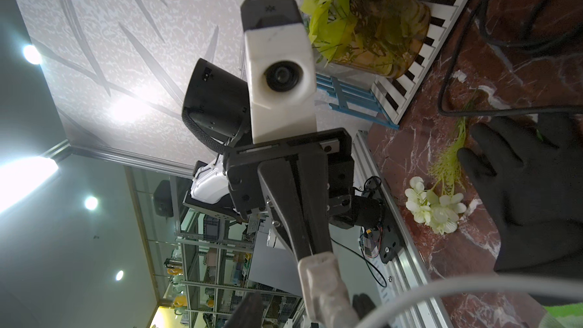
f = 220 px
* **the black glove at (536,184) camera distance:** 21.9 cm
* **the black glove at (536,184) horizontal offset from tool tip:** right 23.0 cm
